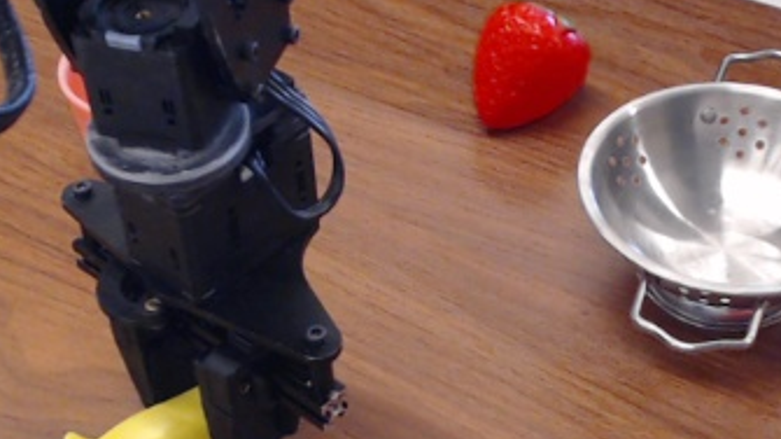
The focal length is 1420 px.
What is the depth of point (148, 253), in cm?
36.9
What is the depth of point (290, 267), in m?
0.378
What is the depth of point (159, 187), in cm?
33.6
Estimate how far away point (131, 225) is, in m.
0.366
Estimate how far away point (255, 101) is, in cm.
35.8
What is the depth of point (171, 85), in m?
0.323
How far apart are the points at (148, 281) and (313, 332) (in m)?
0.049
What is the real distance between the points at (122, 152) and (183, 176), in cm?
1.8
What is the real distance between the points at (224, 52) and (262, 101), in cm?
3.9
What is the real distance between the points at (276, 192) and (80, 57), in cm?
6.6
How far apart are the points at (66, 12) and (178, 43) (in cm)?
3.3
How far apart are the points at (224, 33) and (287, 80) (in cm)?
4.8
